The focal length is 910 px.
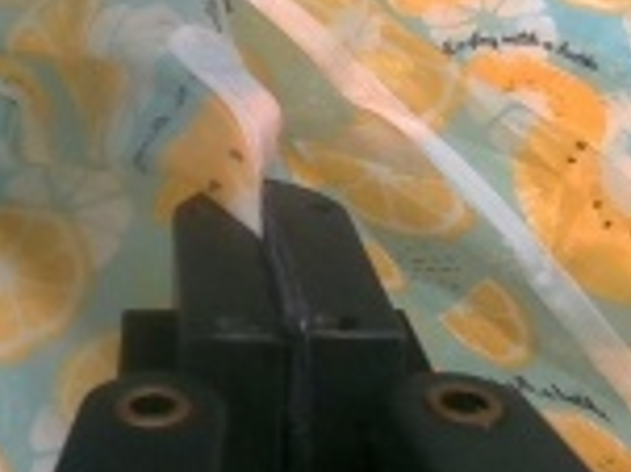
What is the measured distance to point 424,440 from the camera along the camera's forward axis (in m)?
0.071

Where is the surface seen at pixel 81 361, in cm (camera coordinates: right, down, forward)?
(-6.0, 3.2, 22.5)

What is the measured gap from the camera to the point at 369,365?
8.3 centimetres

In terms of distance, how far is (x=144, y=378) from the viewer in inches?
2.97

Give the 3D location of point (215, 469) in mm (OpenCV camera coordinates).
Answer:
(-7, 17, 66)

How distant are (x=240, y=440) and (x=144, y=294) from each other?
0.152 metres

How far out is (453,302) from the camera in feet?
0.738

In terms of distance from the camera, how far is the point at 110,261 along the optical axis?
0.762ft

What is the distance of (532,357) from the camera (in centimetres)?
22.5

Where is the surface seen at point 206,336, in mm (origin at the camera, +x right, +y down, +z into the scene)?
(-10, 9, 82)

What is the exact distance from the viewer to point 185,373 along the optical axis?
0.076 metres

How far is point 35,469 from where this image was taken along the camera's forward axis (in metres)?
0.210

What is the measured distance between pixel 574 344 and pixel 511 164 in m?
0.050

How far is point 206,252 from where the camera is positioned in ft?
0.326
